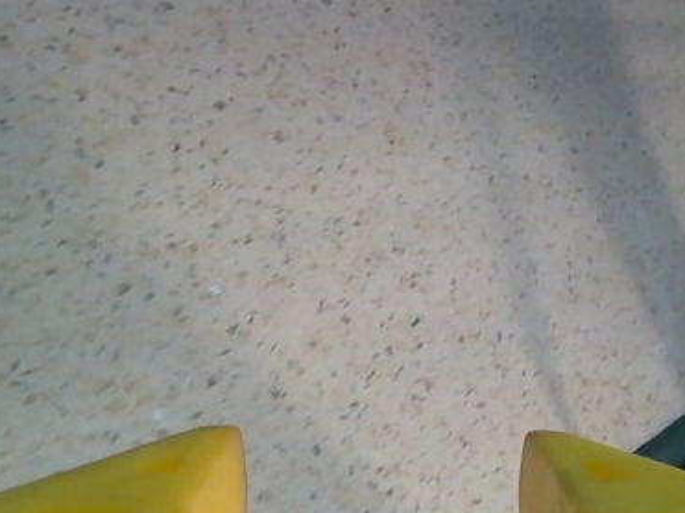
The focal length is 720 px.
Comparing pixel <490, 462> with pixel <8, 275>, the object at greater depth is pixel <490, 462>.
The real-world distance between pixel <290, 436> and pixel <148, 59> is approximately 5.1 inches.
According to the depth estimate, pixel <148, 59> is 9.0 inches from the camera.
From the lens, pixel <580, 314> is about 13.7 inches away.
